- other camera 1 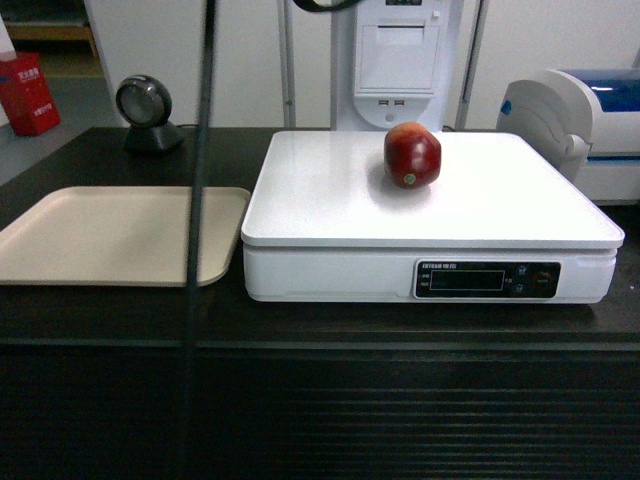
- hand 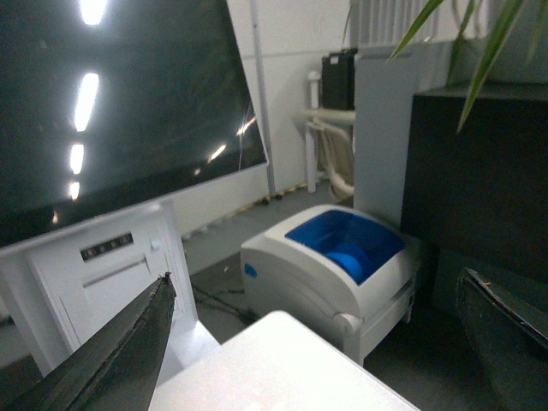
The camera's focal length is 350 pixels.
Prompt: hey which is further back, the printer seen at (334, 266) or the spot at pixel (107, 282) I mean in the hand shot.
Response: the printer seen at (334, 266)

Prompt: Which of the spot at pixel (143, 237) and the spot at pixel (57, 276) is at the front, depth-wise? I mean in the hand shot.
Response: the spot at pixel (57, 276)

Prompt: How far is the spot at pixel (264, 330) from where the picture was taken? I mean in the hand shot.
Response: 428 mm

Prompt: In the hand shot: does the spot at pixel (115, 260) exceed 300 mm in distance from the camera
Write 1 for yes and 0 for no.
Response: 1

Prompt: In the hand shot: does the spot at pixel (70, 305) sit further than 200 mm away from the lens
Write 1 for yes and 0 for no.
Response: 1

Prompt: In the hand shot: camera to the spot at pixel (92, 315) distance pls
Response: 349 mm

